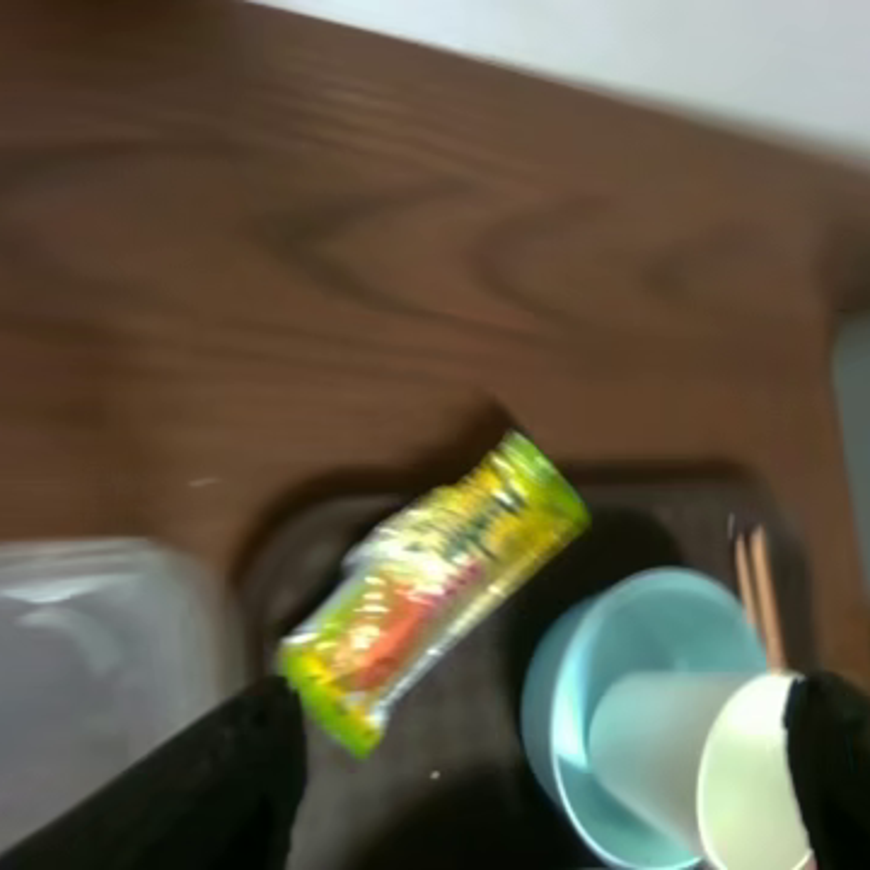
> Which is farther from the tips of the gripper's fingers, the light-blue bowl at x=665, y=624 or the white cup at x=687, y=735?
the light-blue bowl
> In the image, does the light-blue bowl at x=665, y=624 appear up or down from the black tray at x=441, y=805?
up
> Toward the black tray at x=441, y=805: must the white cup at x=687, y=735 shift left or right in the frame?
left
